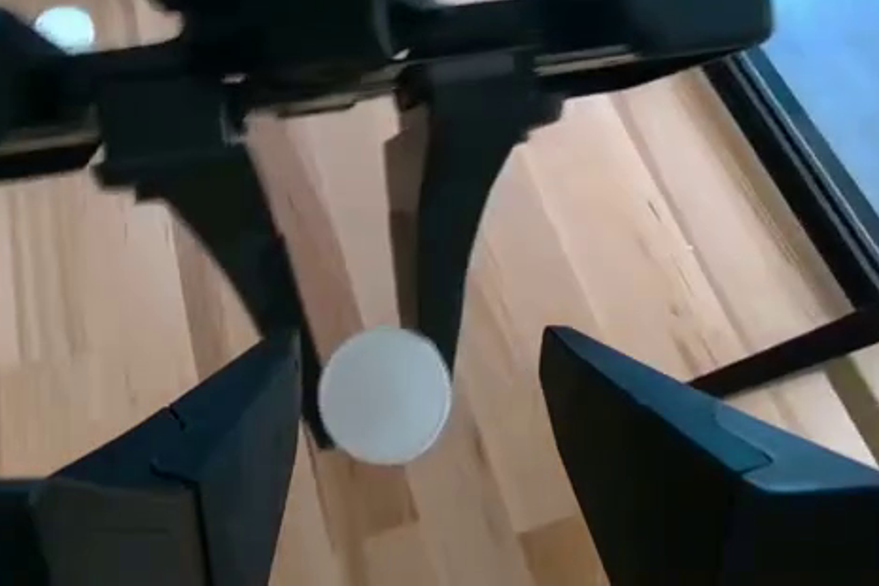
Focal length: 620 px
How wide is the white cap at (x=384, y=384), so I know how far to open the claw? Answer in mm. Roughly 25mm.
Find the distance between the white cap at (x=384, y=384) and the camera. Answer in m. The depth is 0.114m.
